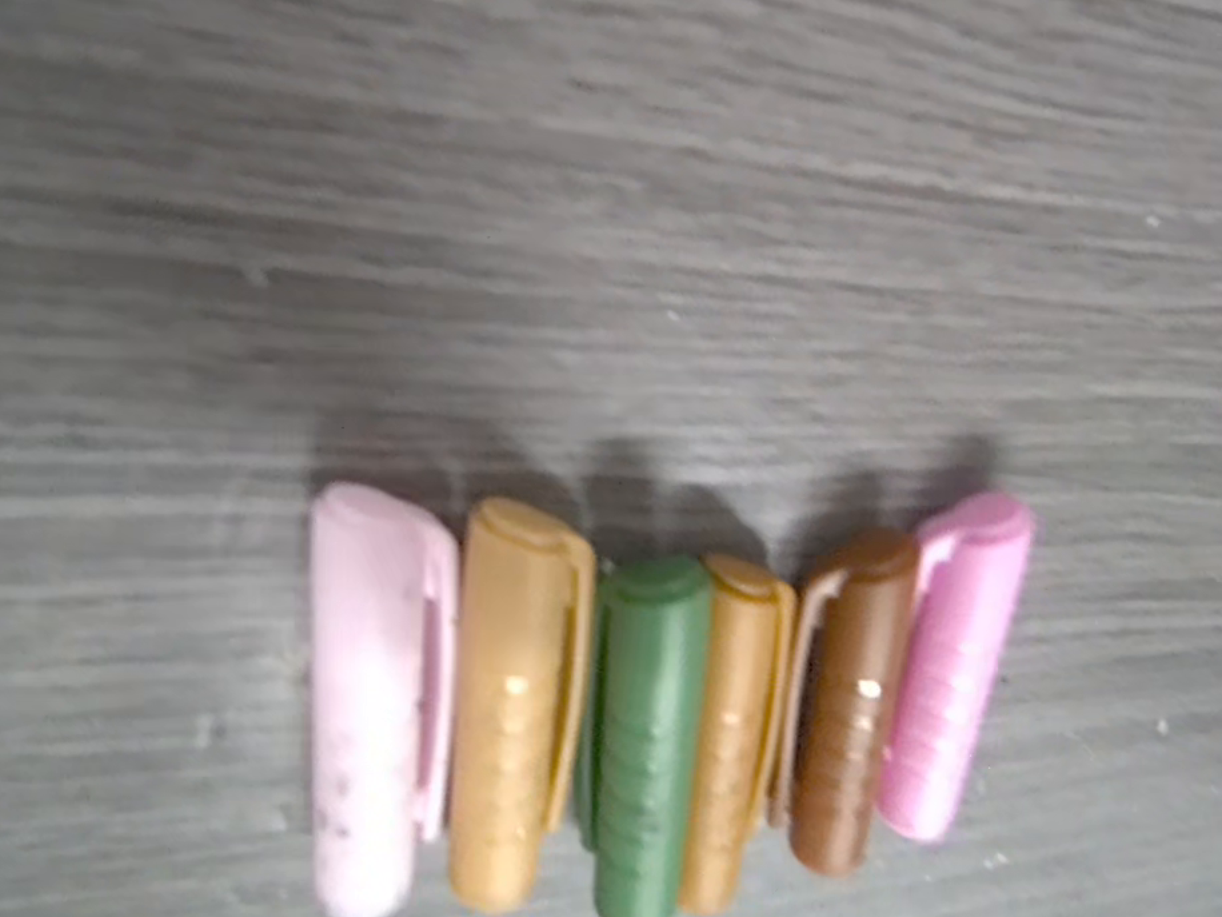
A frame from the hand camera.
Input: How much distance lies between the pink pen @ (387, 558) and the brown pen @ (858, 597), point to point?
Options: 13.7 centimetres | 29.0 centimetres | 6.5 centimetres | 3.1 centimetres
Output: 6.5 centimetres
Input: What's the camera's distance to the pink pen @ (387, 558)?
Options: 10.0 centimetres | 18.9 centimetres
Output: 10.0 centimetres
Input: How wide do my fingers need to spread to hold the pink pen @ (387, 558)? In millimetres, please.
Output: 17 millimetres
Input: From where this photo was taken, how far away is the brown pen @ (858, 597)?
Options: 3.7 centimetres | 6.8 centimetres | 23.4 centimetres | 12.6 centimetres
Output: 12.6 centimetres
